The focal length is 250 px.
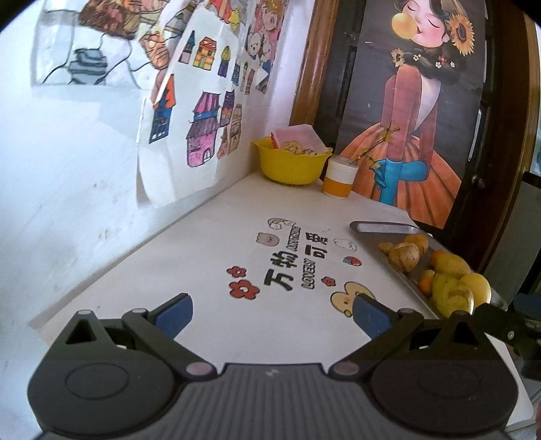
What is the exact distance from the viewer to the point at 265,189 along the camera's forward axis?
1.935 ft

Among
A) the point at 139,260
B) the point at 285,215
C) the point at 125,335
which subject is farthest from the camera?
the point at 285,215

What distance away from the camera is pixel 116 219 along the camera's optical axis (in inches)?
8.74

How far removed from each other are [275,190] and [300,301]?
0.388 meters

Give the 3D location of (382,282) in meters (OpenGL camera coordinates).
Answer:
(0.151, -0.065, -0.317)

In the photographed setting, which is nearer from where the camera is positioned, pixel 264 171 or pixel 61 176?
pixel 61 176

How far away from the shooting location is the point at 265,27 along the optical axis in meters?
0.432

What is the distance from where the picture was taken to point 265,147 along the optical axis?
67.6 cm

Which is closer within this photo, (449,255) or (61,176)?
(61,176)

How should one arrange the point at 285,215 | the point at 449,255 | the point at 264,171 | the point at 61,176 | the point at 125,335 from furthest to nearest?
the point at 264,171, the point at 285,215, the point at 449,255, the point at 61,176, the point at 125,335

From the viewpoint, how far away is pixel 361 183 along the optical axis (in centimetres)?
97.8

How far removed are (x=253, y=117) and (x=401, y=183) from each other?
69.0cm

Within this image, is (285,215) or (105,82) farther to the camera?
(285,215)

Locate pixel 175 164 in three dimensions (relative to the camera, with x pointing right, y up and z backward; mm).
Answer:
(-125, 90, -298)

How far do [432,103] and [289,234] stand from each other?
0.910 m

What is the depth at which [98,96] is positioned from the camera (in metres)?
0.145

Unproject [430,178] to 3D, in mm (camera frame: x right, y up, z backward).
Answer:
(676, 240, -899)

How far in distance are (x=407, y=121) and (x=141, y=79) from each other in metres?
0.981

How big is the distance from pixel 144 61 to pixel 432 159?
106.4cm

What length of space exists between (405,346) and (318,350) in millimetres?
141

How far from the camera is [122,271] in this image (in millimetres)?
221

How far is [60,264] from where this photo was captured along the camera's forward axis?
0.504 feet

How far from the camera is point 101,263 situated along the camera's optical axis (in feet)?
0.690
